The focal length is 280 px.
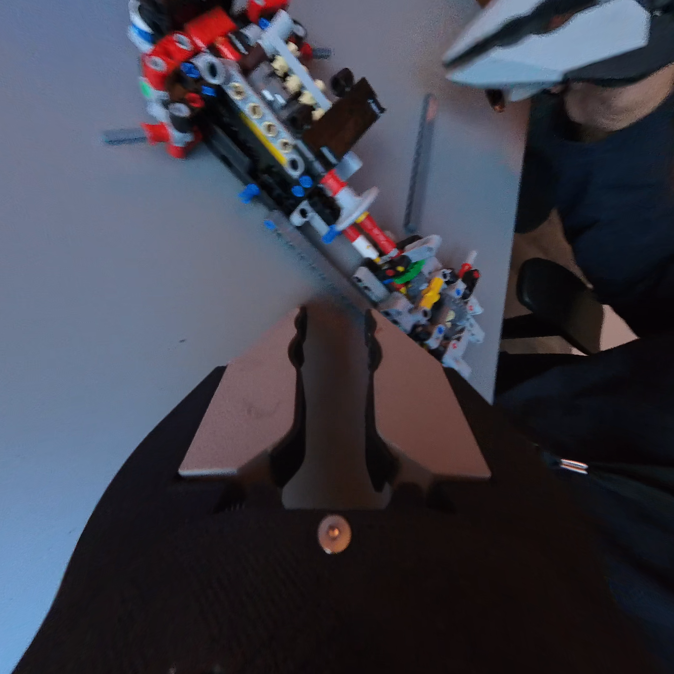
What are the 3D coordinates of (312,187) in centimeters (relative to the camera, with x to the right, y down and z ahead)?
(-1.1, -7.0, 13.2)

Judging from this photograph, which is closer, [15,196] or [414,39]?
[15,196]

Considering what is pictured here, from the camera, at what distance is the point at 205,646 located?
0.126 ft

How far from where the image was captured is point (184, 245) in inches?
5.02

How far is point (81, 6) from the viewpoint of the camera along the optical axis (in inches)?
4.45

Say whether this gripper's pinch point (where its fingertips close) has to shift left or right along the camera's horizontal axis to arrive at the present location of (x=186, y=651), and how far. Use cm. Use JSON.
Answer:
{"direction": "left", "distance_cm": 2.0}

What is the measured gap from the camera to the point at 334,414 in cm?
16.2

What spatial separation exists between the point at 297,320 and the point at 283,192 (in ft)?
0.227

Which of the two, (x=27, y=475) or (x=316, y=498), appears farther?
(x=316, y=498)

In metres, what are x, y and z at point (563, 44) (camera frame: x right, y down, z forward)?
(0.130, -0.168, 0.162)

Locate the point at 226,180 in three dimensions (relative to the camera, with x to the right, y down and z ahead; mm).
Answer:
(-54, -77, 139)

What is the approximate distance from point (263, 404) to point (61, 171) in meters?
0.119

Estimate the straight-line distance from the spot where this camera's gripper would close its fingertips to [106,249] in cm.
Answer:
10.2

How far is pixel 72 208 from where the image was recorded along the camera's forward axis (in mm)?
108

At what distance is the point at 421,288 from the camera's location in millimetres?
176

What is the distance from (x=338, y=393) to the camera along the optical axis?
0.539 feet

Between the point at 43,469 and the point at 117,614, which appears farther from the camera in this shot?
the point at 43,469

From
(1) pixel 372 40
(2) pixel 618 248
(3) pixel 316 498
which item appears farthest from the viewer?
(2) pixel 618 248

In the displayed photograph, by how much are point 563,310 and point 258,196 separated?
0.439m

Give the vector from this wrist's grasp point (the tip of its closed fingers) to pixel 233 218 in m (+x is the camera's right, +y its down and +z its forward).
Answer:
(-0.051, -0.044, -0.012)

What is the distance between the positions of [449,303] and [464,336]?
1.16 inches

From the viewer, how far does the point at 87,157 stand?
11.1 cm

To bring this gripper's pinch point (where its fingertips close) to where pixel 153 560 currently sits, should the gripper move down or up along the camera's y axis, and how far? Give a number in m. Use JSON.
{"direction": "down", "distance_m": 0.052}

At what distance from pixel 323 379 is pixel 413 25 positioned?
288 mm

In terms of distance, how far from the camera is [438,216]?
0.225 m

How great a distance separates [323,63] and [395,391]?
20.9cm

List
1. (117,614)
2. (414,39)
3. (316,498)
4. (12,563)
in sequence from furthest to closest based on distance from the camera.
1. (414,39)
2. (316,498)
3. (12,563)
4. (117,614)
